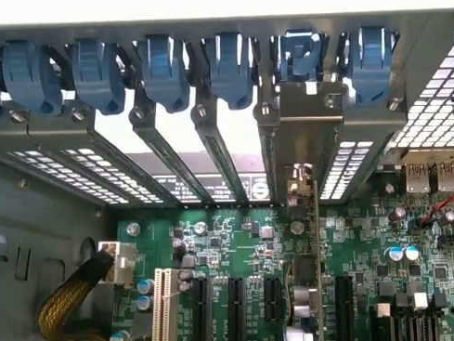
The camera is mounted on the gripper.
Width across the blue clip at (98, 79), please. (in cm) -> ~1.3 centimeters.
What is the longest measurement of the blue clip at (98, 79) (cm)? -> ~2.1 centimeters.
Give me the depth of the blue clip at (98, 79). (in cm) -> ~10.6 centimeters.
